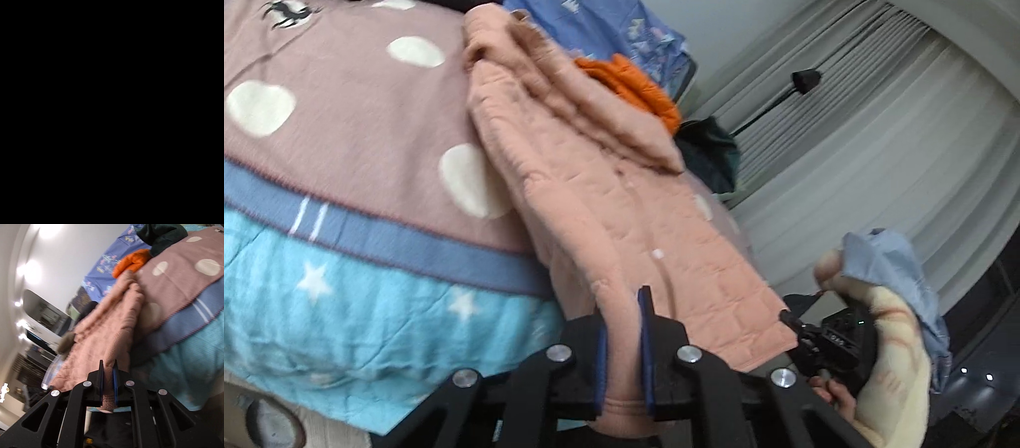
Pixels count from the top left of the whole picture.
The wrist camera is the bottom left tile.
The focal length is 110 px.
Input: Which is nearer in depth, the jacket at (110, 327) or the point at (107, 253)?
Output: jacket at (110, 327)
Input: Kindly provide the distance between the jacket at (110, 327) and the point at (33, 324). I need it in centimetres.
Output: 385.4
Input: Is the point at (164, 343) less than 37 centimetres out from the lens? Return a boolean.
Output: True
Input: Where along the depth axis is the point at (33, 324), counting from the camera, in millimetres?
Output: 2996
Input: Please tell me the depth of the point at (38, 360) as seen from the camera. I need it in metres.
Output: 3.864
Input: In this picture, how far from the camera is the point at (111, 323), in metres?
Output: 0.344
